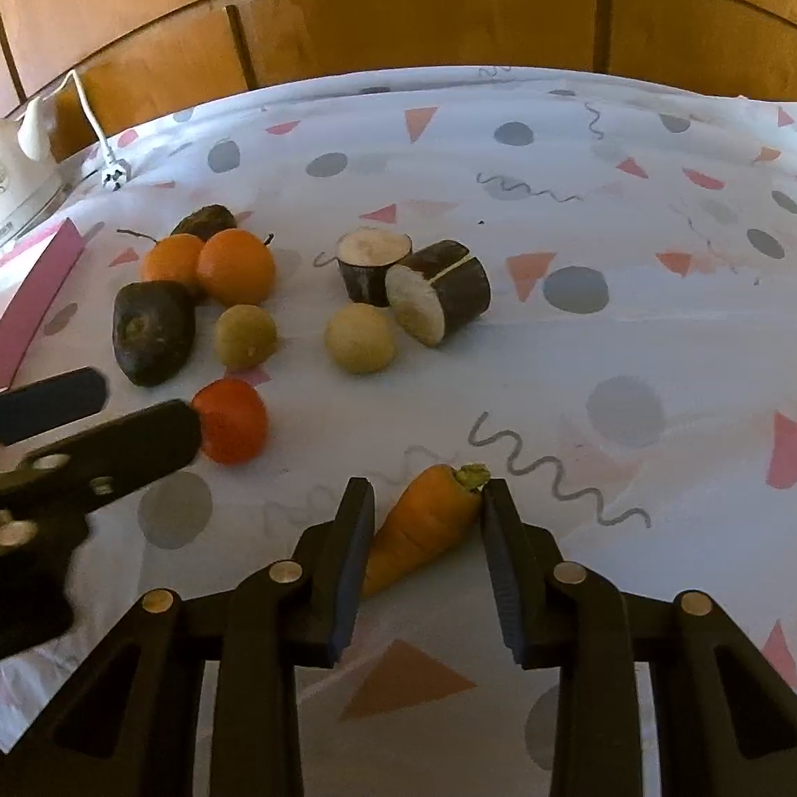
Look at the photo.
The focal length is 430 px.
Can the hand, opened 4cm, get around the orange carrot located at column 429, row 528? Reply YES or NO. YES
